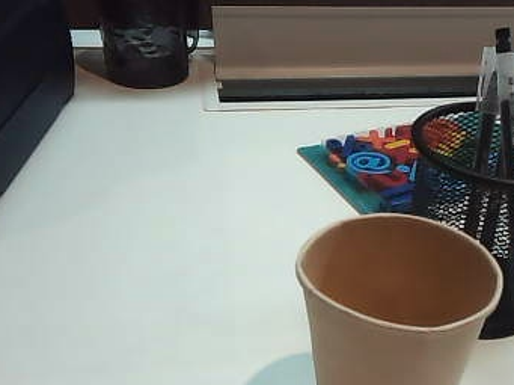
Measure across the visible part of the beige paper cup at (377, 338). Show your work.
Actual span ~ 6.2 cm
Endpoints: (307, 307), (460, 375)
Span in pixels = sqrt((460 - 307)**2 + (375 - 307)**2) = 167 px
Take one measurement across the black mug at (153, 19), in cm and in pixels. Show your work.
Actual span ~ 8.8 cm
Endpoints: (100, 19), (196, 19)
Span in pixels = 196 - 100 = 96 px
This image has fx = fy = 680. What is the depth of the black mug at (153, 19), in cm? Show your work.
Distance from the camera = focal length * actual span / span in pixels = 680 * 8.8 / 96 = 62.3 cm
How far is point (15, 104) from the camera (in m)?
0.462
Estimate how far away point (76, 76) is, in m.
0.626
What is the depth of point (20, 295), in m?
0.374
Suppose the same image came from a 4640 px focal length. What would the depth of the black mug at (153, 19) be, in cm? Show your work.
Distance from the camera = focal length * actual span / span in pixels = 4640 * 8.8 / 96 = 425.3 cm
